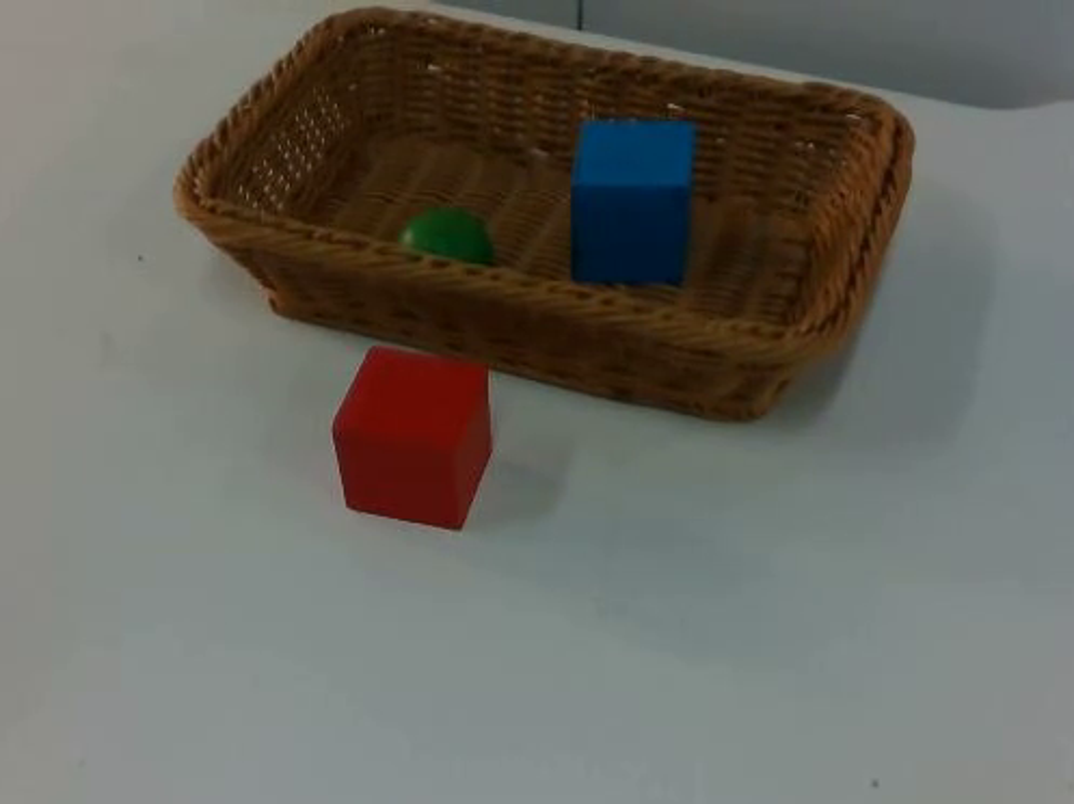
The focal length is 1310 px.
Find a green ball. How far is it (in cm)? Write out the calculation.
Pixel: (439, 232)
Edge pixels: (409, 223), (490, 241)
Size in the image = √((490 - 409)² + (241 - 223)²) = 83 px
True size ≈ 3.5 cm
Depth = focal length × true size / size in the image = 1310 × 3.5 / 83 = 55.2 cm
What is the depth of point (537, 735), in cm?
45.9
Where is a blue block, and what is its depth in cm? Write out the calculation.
Pixel: (632, 167)
Edge pixels: (631, 281), (635, 121)
Size in the image = √((635 - 631)² + (281 - 121)²) = 160 px
True size ≈ 6.8 cm
Depth = focal length × true size / size in the image = 1310 × 6.8 / 160 = 55.7 cm
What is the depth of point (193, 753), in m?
0.461
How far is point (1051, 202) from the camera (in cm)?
64.1
